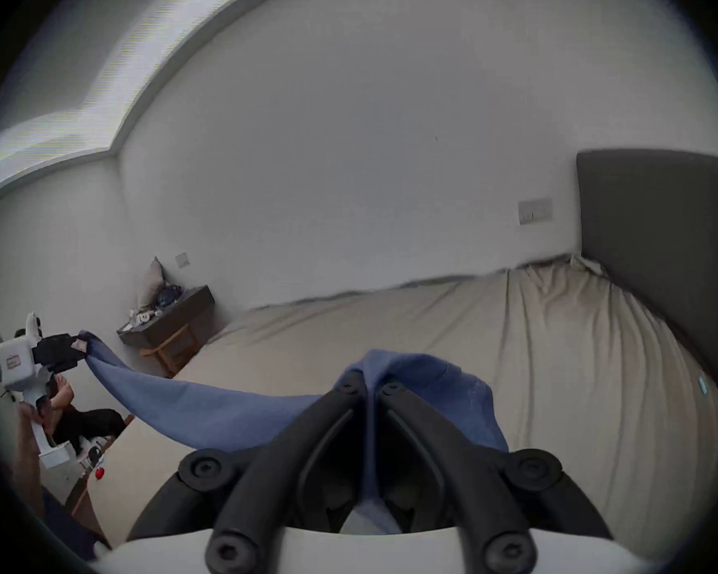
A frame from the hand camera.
Need to know if the spot at column 197, row 320 is further from the camera than the spot at column 430, row 303.
=> yes
The spot at column 169, row 335 vs the spot at column 275, row 155, which is nearer the lens?
=> spot at column 275, row 155
From the spot at column 430, row 303, how far is the spot at column 197, row 320? [mm] Leave out the unit.
=> 1726
How far is the spot at column 381, row 219 from where the picture was taken? [mm] Leave out the unit.
=> 988
Camera-to-spot at column 315, row 114 range? [mm] Leave out the unit.
=> 834
How far do you reckon the spot at column 275, row 155 is from the spot at column 315, row 114? [mm] Leave out the unit.
=> 276
Is the spot at column 334, row 292 out past 3000 millimeters from the camera?
=> no
Between the spot at column 381, row 219 and the spot at column 334, row 292, what's the distance? [mm] Leave out the unit.
=> 458
